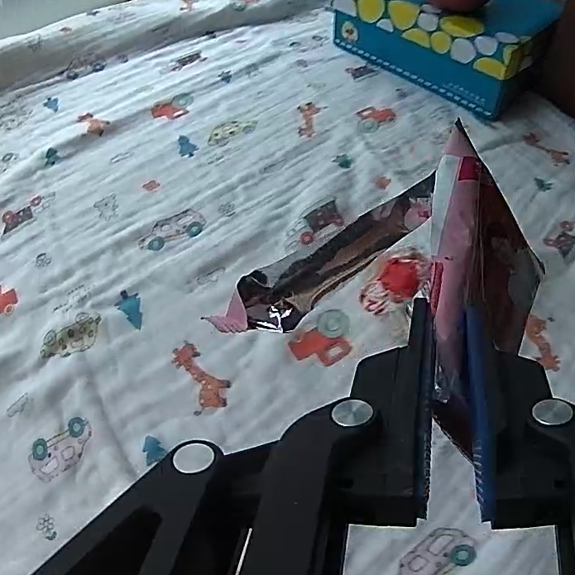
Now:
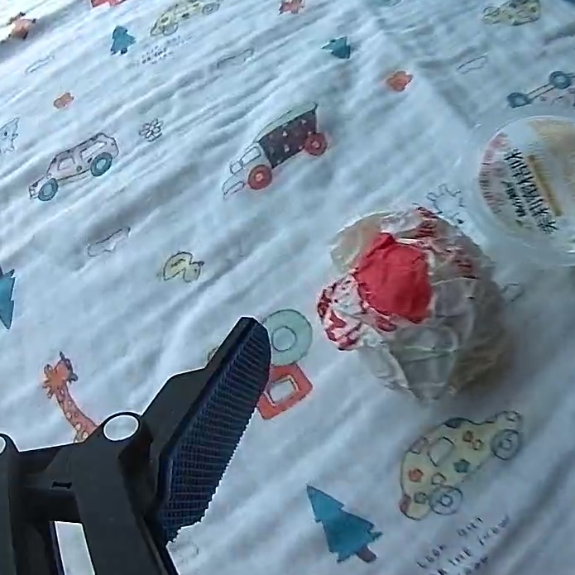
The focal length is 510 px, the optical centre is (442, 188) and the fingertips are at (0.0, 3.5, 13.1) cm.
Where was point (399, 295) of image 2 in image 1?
[406, 285]
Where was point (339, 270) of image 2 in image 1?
[367, 281]
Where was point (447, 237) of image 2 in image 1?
[424, 259]
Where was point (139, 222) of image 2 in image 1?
[231, 264]
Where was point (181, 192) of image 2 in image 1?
[257, 246]
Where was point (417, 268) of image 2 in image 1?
[412, 272]
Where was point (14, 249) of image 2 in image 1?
[135, 280]
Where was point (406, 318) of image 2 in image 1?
[411, 297]
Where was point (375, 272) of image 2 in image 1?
[391, 276]
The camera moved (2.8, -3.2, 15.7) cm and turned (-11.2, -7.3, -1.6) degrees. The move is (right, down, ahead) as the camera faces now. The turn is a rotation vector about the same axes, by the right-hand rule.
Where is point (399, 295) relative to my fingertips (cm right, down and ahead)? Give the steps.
In image 1: (406, 285)
Lens distortion: small
With the camera's turn undone = (406, 285) rotated by (11.2, 7.3, 1.6) degrees = (470, 184)
Parallax in y = 184 - 295 = -111 px
Pixels from centre = 184 - 188 = -4 px
Depth = (focal length · move down - pixels from centre · move ahead) / parallax = (510 · (-3.2) - (-4) · 15.7) / (-111) = (-1632 - (-62.8)) / (-111) = -1569.2 / (-111) = 14.1 cm
Right of the camera = (x - centre x) · depth / focal length = (399 - 442) · 14.1 / 510 = -1.2 cm
Down from the camera = (y - centre y) · depth / focal length = (295 - 188) · 14.1 / 510 = 3.0 cm
Offset = (right, down, depth) - fingertips = (-1.2, 3.0, 14.1) - (0.0, 3.5, 13.1) = (-1.2, -0.5, 1.0) cm
Between the fingers? maybe
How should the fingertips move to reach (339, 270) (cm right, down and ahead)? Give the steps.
In image 1: (367, 281)
Lens distortion: small
With the camera's turn undone = (367, 281) rotated by (11.2, 7.3, 1.6) degrees = (432, 179)
Parallax in x = 432 - 339 = 93 px
Pixels from centre = 432 - 442 = -10 px
Depth = (focal length · move right - pixels from centre · move ahead) / parallax = (510 · 2.8 - (-10) · 15.7) / 93 = (1428 - (-157)) / 93 = 1585 / 93 = 17.0 cm
Right of the camera = (x - centre x) · depth / focal length = (339 - 442) · 17.0 / 510 = -3.4 cm
Down from the camera = (y - centre y) · depth / focal length = (270 - 188) · 17.0 / 510 = 2.7 cm
Offset = (right, down, depth) - fingertips = (-3.4, 2.7, 17.0) - (0.0, 3.5, 13.1) = (-3.4, -0.8, 3.9) cm
Between the fingers? no
